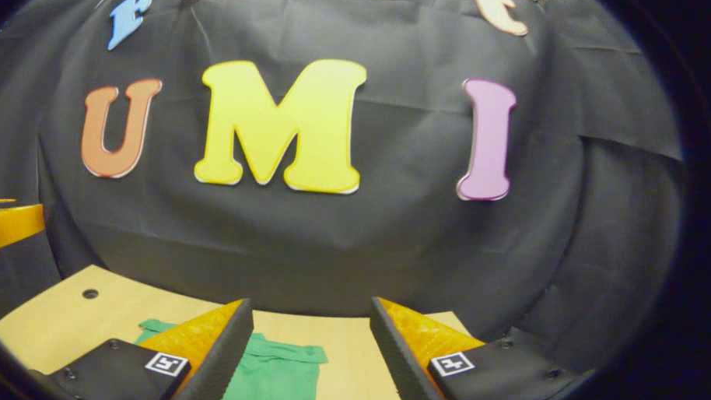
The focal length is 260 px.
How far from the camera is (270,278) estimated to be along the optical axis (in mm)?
513

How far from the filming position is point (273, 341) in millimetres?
432

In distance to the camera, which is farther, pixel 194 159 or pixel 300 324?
pixel 300 324

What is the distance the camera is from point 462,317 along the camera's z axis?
604 millimetres

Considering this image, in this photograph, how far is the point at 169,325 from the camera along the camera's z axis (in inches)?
14.40

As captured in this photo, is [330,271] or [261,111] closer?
[261,111]

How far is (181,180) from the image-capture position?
1.456 feet

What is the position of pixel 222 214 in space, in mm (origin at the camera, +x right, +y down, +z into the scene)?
(-277, 36, 469)

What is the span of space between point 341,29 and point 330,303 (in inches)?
28.52

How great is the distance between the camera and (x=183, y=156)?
1.434 ft

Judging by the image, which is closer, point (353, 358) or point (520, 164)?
point (353, 358)

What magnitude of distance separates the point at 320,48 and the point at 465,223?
0.535 metres

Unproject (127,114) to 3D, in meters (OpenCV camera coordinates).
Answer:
(-0.544, -0.246, 0.383)

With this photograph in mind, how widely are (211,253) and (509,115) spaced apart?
0.781 metres

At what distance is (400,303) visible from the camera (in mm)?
573

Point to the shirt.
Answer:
(270, 391)

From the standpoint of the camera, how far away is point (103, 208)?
1.324 feet

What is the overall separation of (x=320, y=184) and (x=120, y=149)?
519mm
